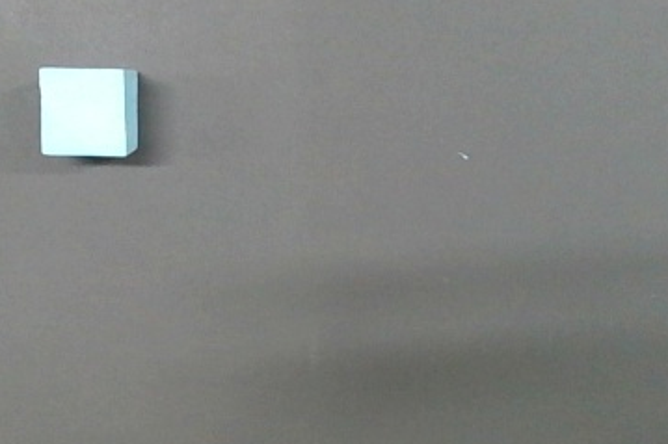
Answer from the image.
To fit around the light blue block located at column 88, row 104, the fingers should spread 6.4 centimeters.
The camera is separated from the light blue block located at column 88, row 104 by 48.7 centimeters.
